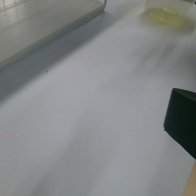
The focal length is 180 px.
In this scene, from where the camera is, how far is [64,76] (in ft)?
0.772

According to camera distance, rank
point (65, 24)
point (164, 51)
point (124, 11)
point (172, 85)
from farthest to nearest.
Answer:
point (124, 11) > point (164, 51) > point (65, 24) > point (172, 85)

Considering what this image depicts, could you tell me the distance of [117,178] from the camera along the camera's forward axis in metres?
0.165

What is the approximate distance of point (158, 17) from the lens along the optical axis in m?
0.378

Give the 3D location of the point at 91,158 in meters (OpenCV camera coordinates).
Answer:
(-0.007, 0.058, 0.172)

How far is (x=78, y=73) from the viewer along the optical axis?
244 mm

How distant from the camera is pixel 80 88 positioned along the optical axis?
0.227 meters

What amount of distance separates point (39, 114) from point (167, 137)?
142mm

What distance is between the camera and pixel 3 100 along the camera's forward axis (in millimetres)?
193

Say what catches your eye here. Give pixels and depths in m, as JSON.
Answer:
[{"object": "pale yellow-green dish", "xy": [167, 11], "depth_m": 0.367}]

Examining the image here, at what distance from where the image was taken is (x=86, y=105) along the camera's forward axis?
211 mm

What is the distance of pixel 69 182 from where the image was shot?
153mm

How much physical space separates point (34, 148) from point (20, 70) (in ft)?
0.378

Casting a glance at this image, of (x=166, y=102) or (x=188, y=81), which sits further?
(x=188, y=81)

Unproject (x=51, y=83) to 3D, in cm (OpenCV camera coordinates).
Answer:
(-6.1, -1.9, 22.3)

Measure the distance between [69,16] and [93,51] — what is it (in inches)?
3.62

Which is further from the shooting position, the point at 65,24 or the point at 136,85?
the point at 65,24

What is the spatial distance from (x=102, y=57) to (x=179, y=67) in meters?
0.118
